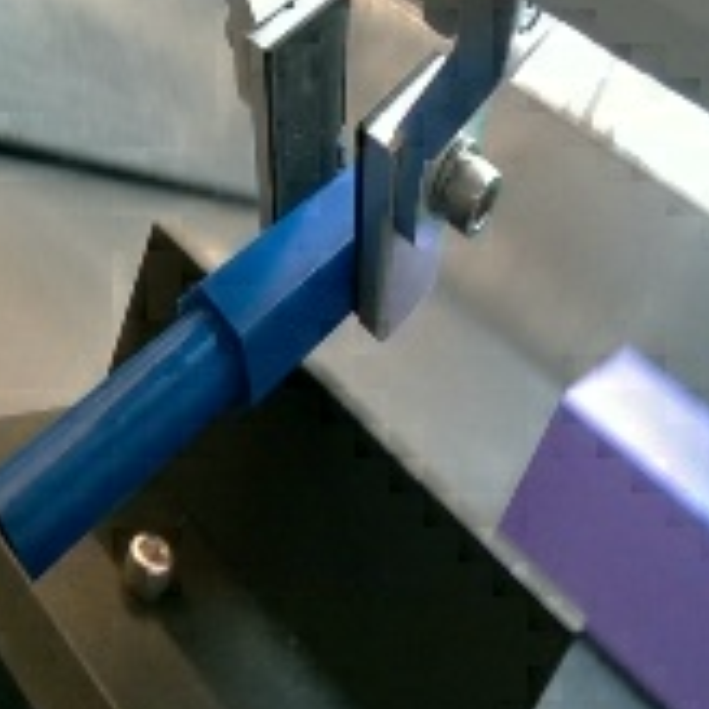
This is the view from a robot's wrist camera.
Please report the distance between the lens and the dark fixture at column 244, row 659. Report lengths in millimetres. ~138 millimetres
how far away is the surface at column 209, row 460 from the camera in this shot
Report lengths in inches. ~6.3 inches
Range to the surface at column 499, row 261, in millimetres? ~557 millimetres
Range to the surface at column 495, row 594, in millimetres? ~131 millimetres
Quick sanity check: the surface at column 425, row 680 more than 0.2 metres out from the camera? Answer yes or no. No
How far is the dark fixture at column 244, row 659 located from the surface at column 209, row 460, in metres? ~0.039 metres
